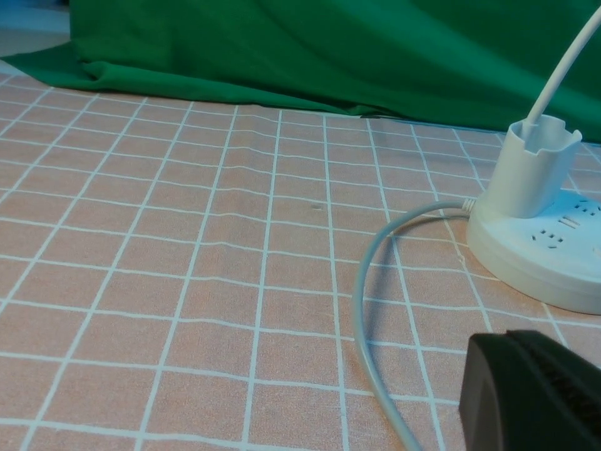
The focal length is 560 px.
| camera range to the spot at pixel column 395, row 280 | 38.2 cm. |
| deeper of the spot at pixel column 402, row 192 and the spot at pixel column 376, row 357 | The spot at pixel column 402, row 192. |
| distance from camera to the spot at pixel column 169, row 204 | 43.0 cm. |
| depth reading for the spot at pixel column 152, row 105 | 59.0 cm. |
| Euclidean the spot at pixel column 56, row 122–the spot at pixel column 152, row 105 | 10.1 cm. |
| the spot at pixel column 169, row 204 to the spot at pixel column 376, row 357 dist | 20.2 cm. |
